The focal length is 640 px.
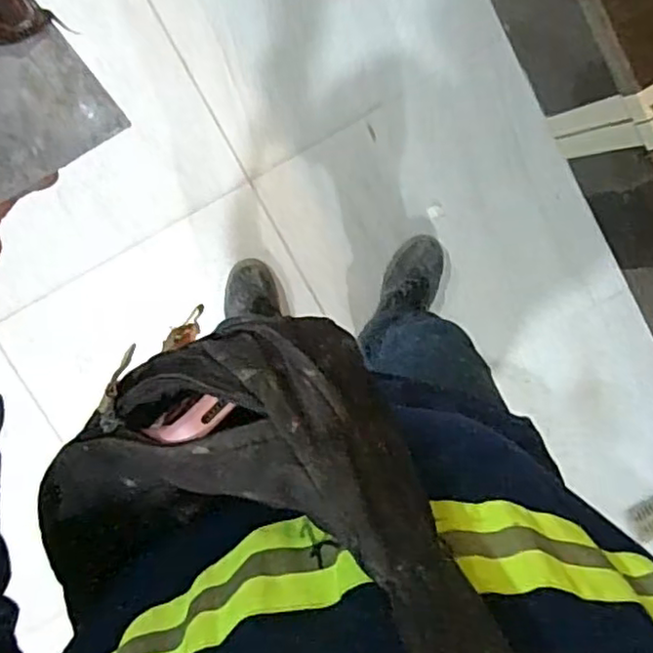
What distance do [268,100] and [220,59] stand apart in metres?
0.124

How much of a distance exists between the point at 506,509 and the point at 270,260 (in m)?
1.082

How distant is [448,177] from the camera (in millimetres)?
1352

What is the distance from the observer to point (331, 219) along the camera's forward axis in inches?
53.38

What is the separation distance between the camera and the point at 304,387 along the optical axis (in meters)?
0.274

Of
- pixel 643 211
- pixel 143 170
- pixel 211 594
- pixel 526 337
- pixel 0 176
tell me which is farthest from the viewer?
pixel 526 337

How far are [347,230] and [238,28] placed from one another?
465 mm

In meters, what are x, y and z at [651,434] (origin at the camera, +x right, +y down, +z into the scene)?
(0.750, 0.244, 1.526)

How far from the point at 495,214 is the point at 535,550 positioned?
1.200 m

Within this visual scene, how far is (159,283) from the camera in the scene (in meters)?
1.321

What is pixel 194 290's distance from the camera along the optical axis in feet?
4.365

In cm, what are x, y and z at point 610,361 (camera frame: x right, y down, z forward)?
(64.5, 7.4, 148.9)

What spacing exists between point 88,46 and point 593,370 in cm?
127.2

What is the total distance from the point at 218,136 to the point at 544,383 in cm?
89.3

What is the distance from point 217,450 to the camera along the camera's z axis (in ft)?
0.860

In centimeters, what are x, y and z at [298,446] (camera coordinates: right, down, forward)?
(-1.1, 4.6, 25.5)

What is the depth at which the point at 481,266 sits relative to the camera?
140.8cm

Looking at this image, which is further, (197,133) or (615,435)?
(615,435)

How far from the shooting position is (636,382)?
4.908 feet

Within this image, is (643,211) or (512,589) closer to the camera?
(512,589)

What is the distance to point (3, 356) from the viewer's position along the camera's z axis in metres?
1.275

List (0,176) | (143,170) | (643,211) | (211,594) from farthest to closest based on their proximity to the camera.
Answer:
(143,170), (643,211), (211,594), (0,176)
